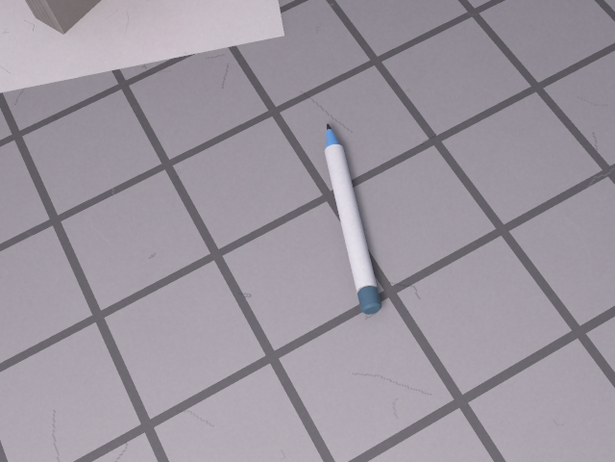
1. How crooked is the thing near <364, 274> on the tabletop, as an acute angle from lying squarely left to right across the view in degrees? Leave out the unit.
80
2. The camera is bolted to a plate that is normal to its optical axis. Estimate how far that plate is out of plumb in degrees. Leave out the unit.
59
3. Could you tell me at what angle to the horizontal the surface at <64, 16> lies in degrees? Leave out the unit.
90
